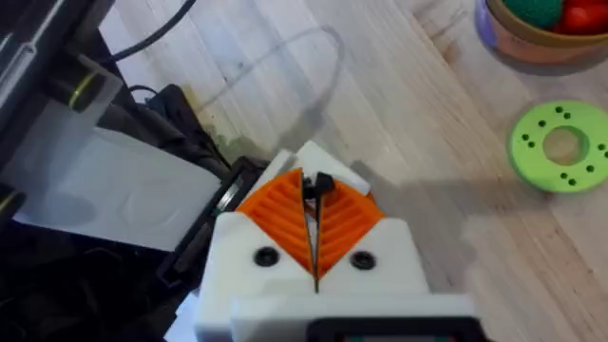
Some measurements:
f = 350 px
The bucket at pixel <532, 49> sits 298 millimeters from the camera.
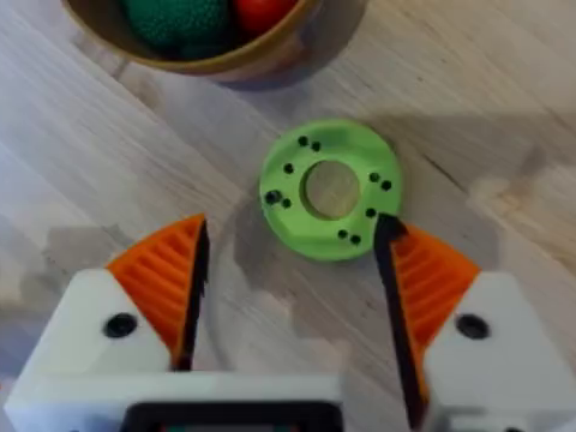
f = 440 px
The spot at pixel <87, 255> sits 323 millimeters from the camera.
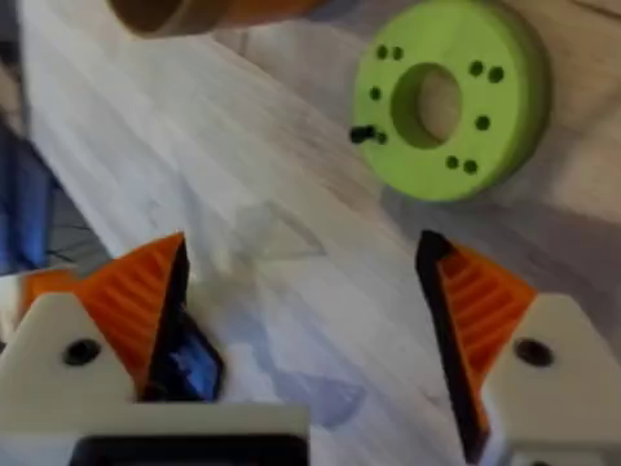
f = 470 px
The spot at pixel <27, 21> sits 688 millimeters from the camera.
